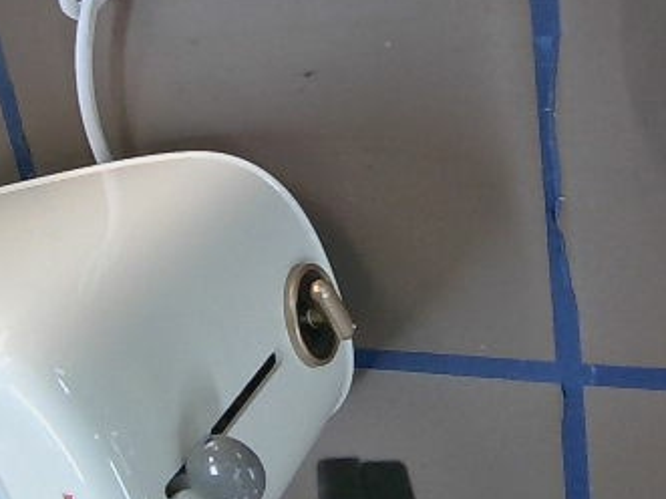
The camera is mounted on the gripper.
the depth at pixel (421,461)?
Answer: Approx. 0.428 m.
Point to a grey lever knob.
Answer: (224,471)
how far is it pixel (328,355) to pixel (236,228)
Answer: Approx. 0.062 m.
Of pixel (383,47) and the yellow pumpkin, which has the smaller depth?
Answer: Yellow pumpkin not found.
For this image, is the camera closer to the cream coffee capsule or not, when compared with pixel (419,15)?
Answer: Can't see any cream coffee capsule.
